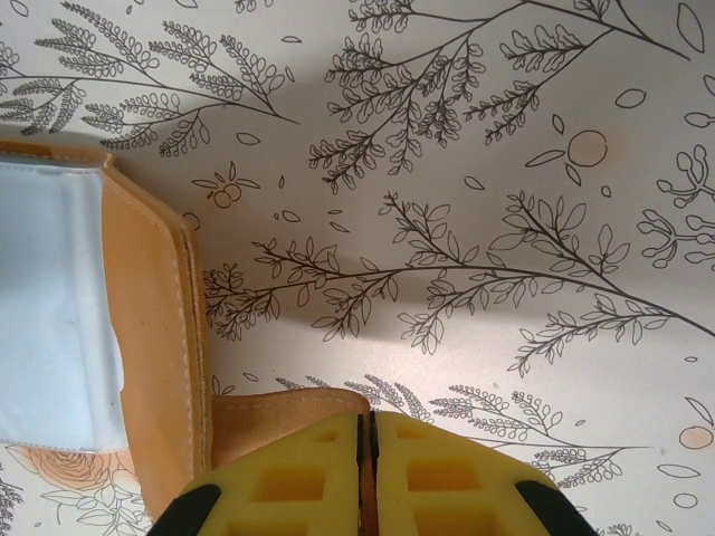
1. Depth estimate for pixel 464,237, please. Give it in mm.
Depth: 117 mm.
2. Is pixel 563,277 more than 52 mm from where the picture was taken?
yes
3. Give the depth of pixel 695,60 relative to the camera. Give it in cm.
Somewhere near 9.6 cm.
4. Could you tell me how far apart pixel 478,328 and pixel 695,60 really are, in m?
It comes to 0.081 m.
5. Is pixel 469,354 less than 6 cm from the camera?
no
